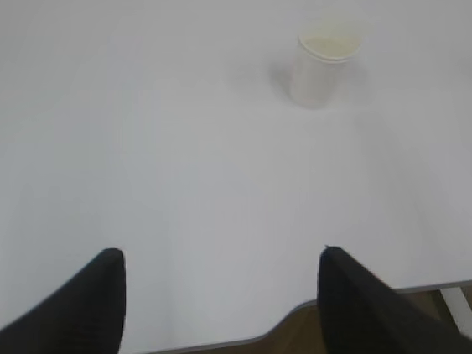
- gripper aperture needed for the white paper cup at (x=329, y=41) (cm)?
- 5.2 cm
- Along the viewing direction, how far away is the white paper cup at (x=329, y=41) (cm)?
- Approximately 45.7 cm.
